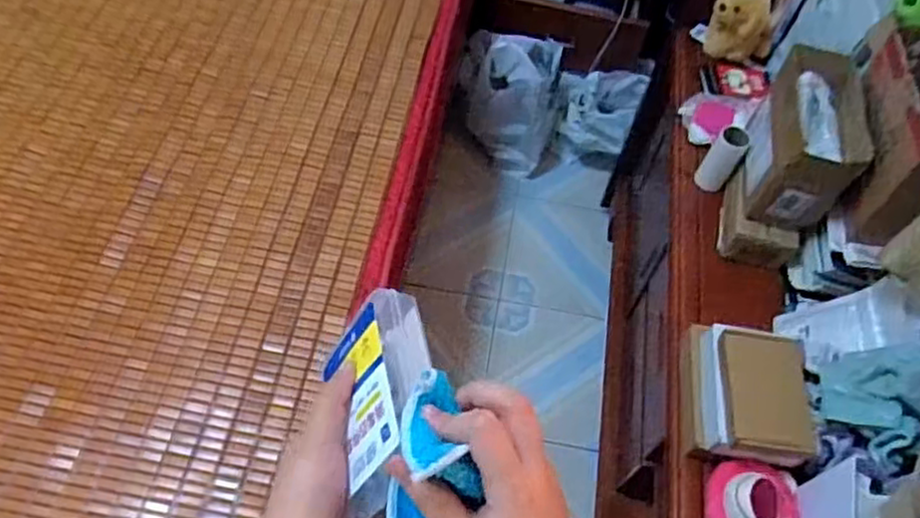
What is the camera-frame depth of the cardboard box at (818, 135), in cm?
94.9
